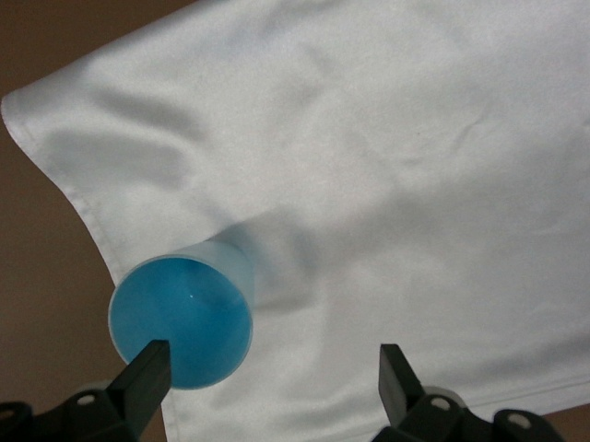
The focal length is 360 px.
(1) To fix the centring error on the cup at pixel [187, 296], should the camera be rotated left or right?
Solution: Left
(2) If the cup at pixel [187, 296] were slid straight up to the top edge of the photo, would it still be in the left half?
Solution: Yes
